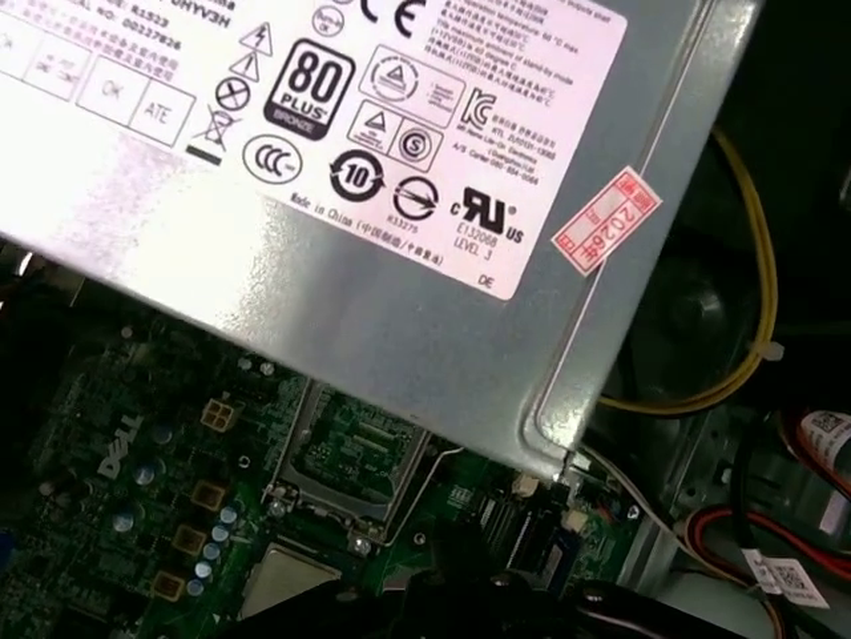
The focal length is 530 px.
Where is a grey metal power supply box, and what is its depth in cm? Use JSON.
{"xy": [399, 292], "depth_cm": 6.8}
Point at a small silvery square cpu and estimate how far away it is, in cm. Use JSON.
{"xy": [283, 585], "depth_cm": 19.9}
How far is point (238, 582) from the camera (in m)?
0.201
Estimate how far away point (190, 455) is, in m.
0.203
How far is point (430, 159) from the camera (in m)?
0.069
